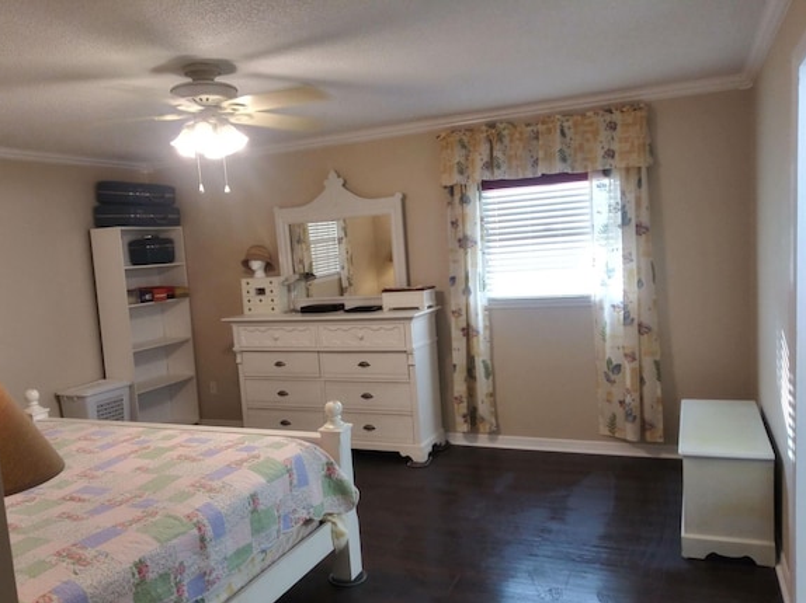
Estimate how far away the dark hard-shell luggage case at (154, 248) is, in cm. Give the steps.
Edge pixels: (127, 251), (175, 248)
Actual span ≈ 38.7 cm
Span in the image = sqrt((175 - 127)^2 + (251 - 248)^2) = 48 px
Focal length ≈ 680 px
Distance = focal length * actual span / span in the image = 680 * 38.7 / 48 = 548.3 cm
